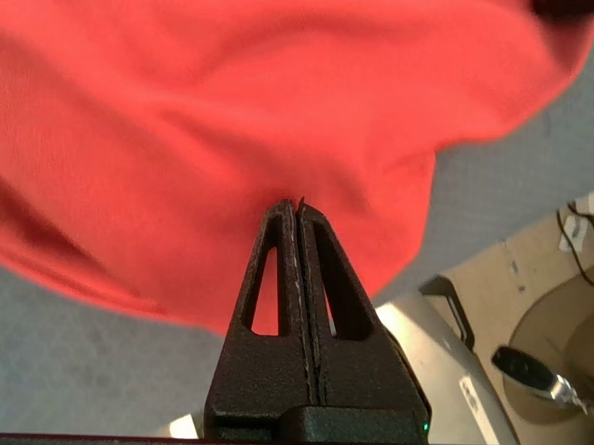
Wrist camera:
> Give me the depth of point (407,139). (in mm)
I'd say 154 mm.
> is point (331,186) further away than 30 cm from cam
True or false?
False
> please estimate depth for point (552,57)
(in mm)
Somewhere near 173 mm.
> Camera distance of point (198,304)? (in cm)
Roughly 14.7 cm.
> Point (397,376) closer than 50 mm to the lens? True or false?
False
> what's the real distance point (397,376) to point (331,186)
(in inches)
3.1 in
